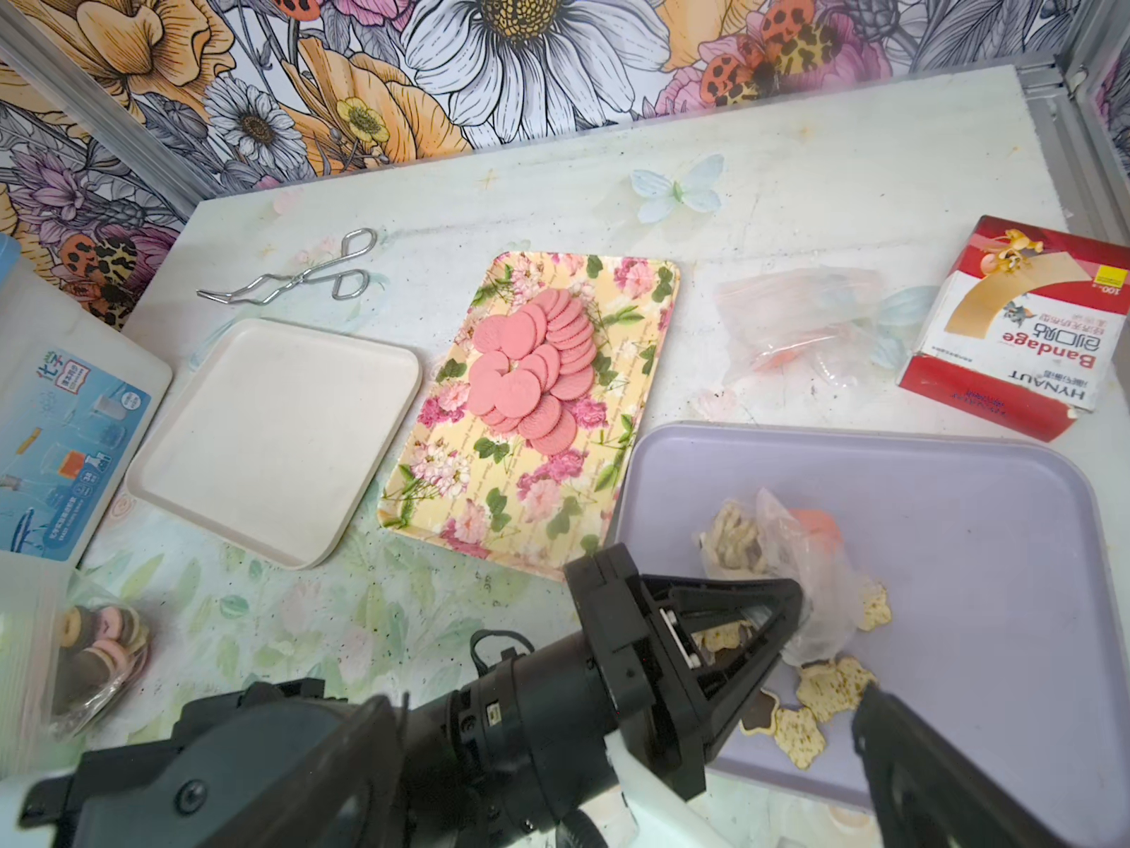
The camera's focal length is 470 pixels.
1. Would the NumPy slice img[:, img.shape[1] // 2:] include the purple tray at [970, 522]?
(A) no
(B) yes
(B) yes
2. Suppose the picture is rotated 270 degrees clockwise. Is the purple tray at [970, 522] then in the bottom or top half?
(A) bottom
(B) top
(B) top
